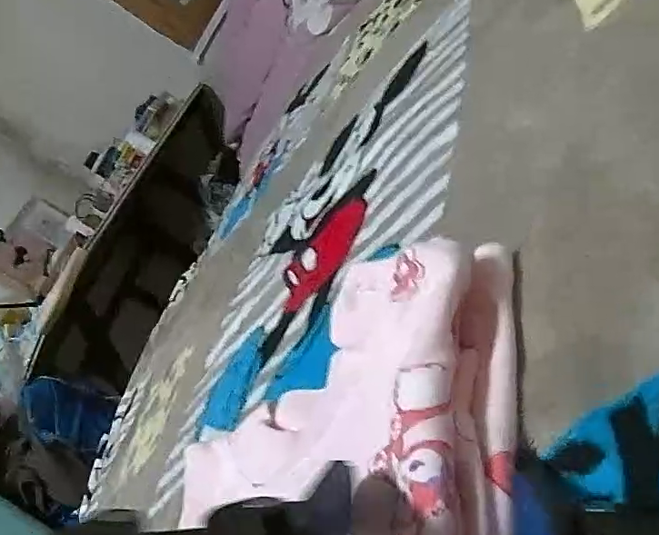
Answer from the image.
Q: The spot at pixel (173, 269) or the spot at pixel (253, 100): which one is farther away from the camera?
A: the spot at pixel (173, 269)
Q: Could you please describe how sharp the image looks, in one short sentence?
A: The image is rather soft and blurry, with little fine detail.
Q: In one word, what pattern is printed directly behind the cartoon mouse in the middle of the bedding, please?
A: Stripes
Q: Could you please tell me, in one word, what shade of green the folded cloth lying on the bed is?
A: Pink
